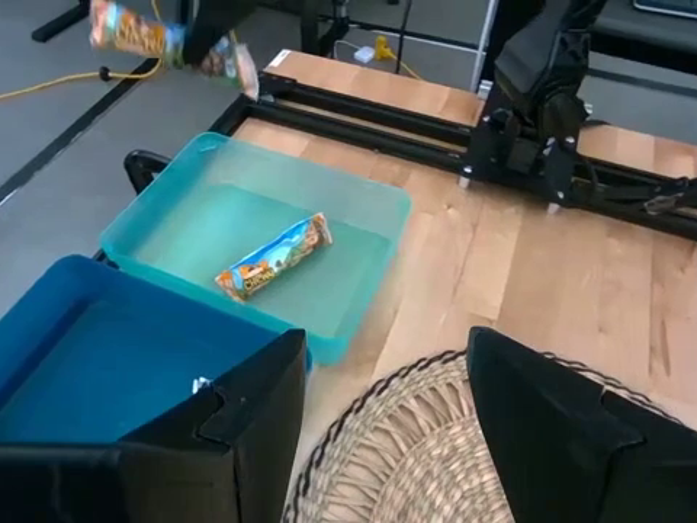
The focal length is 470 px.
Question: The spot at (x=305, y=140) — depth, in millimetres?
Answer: Roughly 625 millimetres from the viewpoint.

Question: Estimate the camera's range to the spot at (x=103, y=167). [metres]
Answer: It's 1.88 metres away.

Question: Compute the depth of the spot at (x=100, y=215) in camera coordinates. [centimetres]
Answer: That's 173 centimetres.

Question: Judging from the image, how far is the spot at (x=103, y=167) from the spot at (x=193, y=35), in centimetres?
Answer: Roughly 180 centimetres.

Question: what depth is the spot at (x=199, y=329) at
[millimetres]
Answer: 427 millimetres.

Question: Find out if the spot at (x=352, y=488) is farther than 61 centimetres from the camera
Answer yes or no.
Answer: No.

